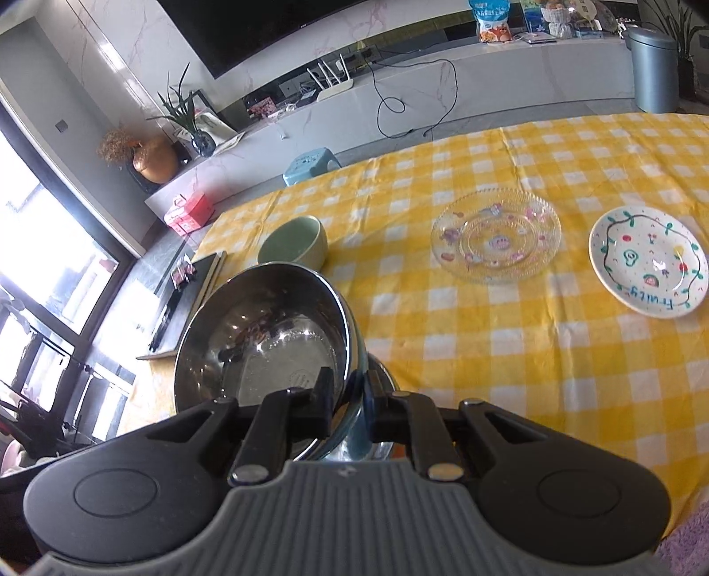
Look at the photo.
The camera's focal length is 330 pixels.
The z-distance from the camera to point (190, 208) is 1.80 metres.
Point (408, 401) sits 0.09 metres from the camera.
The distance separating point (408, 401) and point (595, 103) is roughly 1.72 metres.
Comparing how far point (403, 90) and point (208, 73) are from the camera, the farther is point (208, 73).
